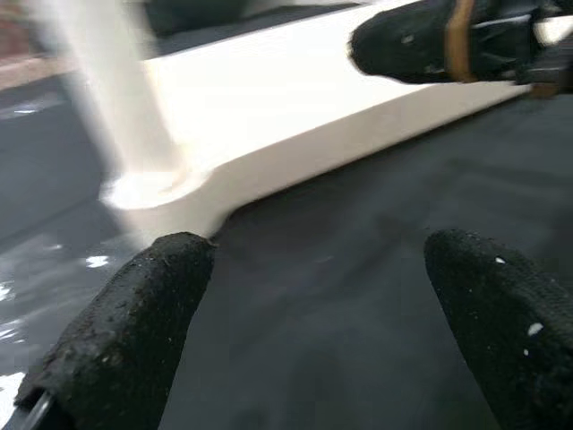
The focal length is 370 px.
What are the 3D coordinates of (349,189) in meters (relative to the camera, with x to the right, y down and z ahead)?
(0.042, -0.018, 0.257)

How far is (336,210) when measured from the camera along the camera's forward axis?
0.24m

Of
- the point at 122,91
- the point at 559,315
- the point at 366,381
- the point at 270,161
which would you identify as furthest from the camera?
the point at 270,161

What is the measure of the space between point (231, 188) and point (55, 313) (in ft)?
0.41

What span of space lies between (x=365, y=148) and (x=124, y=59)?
0.17 metres

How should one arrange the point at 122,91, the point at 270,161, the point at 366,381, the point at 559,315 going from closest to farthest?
the point at 559,315, the point at 366,381, the point at 122,91, the point at 270,161

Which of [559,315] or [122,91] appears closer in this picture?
[559,315]

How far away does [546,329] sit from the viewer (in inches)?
2.34

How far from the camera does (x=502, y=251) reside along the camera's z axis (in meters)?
0.08

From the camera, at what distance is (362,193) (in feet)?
0.82

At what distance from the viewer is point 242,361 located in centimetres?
16.5

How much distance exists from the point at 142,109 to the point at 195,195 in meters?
0.06

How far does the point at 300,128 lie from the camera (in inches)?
9.38

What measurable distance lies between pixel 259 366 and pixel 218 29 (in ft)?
2.95

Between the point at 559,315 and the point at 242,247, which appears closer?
the point at 559,315

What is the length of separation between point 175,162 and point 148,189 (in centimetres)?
2.2

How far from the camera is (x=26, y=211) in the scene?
0.31 m

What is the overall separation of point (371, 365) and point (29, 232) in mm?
279

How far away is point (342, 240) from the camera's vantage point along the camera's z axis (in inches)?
8.59

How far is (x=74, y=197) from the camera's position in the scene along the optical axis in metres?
0.32

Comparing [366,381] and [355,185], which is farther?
[355,185]

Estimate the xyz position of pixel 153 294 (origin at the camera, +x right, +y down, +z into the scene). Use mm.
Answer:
(-26, 15, 70)

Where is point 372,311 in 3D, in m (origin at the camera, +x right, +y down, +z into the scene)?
(0.039, 0.046, 0.175)
